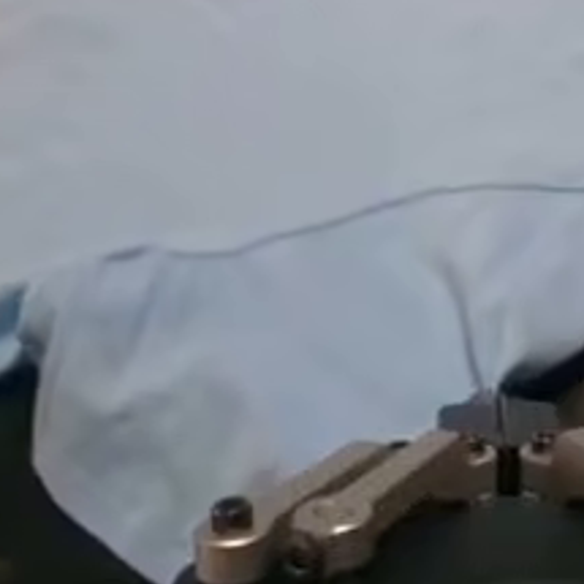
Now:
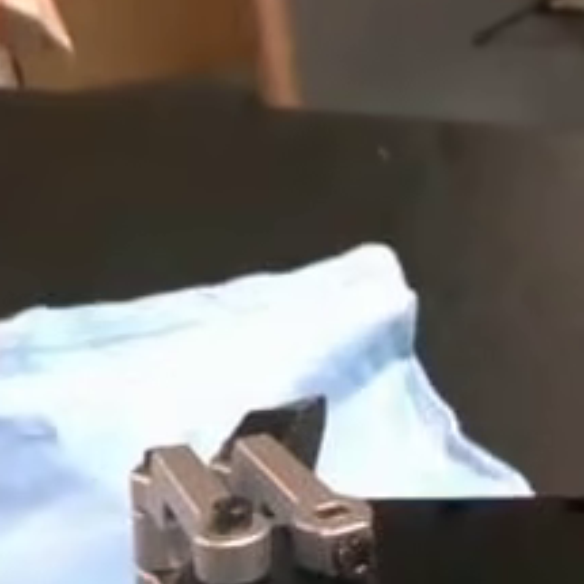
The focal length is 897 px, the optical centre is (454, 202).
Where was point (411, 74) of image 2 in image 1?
out of view
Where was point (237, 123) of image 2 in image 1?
out of view
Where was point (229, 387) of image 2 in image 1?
out of view
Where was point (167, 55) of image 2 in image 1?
out of view
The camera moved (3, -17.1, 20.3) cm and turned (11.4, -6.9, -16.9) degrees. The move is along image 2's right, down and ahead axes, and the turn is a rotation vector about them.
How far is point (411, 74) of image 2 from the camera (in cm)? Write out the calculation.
In image 1: out of view, so can't triangulate
Depth by eye ≈ 221.7 cm
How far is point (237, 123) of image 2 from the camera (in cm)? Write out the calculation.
In image 1: out of view, so can't triangulate
Depth by eye ≈ 47.3 cm
